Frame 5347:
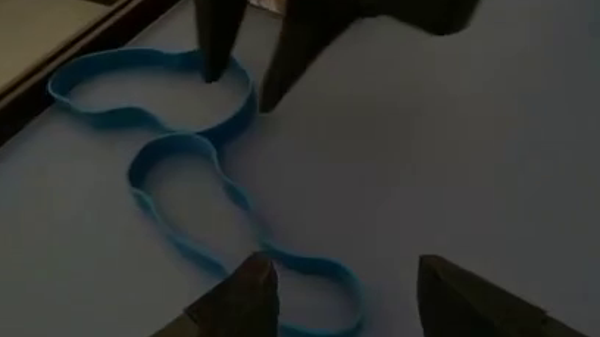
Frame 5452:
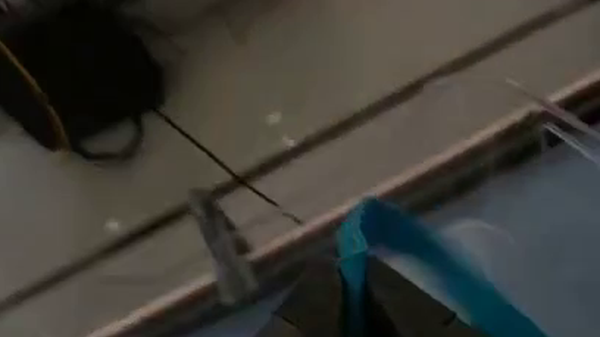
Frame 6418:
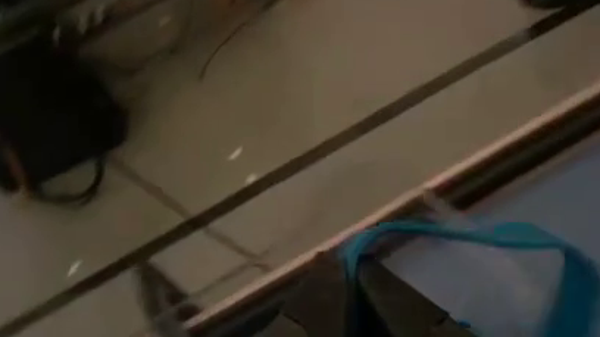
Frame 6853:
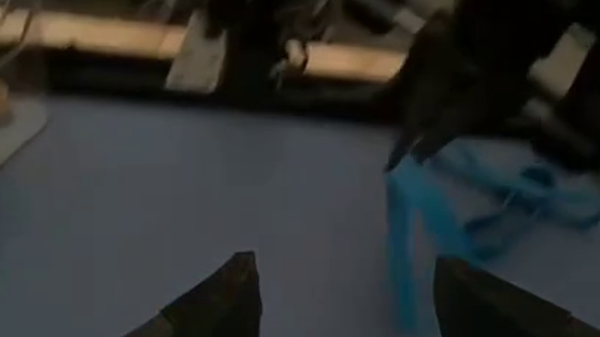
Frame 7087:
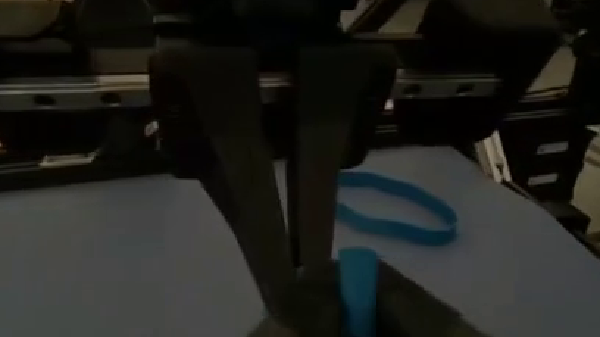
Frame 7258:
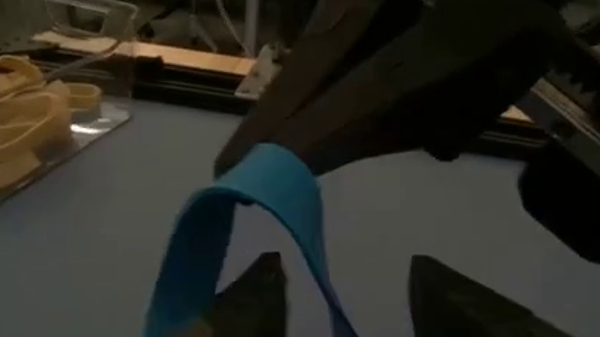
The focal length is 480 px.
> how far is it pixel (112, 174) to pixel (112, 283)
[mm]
133
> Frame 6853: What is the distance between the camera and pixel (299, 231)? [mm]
373
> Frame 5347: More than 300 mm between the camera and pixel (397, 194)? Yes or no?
No.
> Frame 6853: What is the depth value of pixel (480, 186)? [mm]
450
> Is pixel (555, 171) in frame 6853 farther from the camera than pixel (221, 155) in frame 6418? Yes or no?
No.
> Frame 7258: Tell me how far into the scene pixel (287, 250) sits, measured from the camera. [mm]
351
